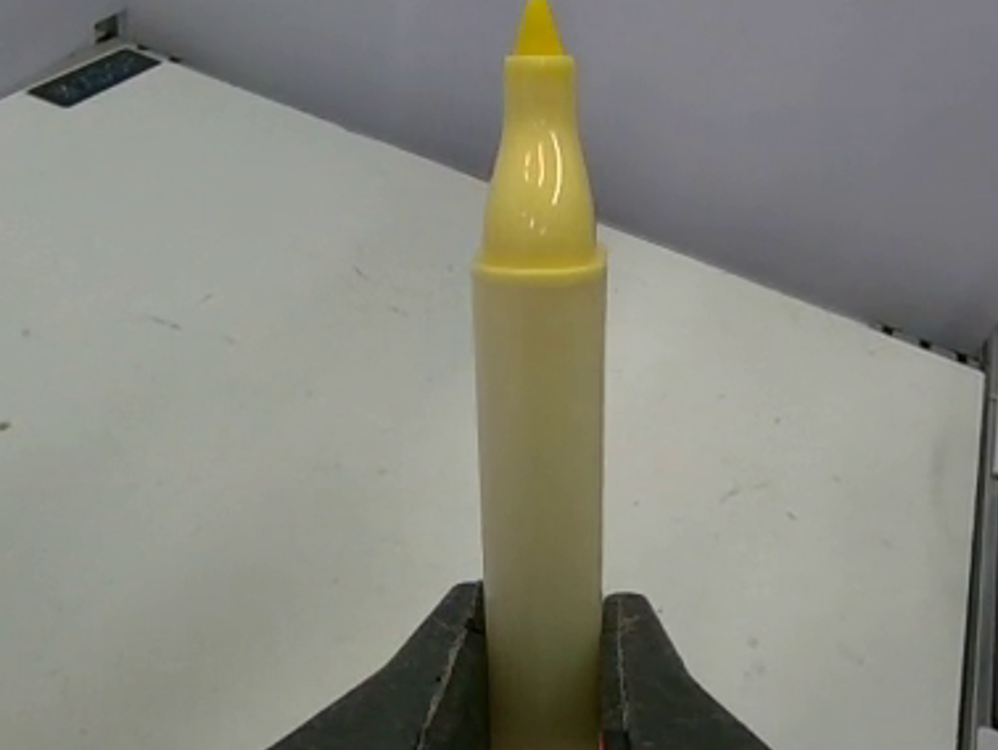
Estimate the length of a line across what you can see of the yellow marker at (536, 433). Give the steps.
Physical size ≈ 1.4 cm
Opposite edges: (479, 433), (600, 435)
Apparent size = √((600 − 479)² + (435 − 433)²) = 121 px
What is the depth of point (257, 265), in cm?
63.2
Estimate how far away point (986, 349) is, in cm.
77.8
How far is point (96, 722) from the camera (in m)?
0.401
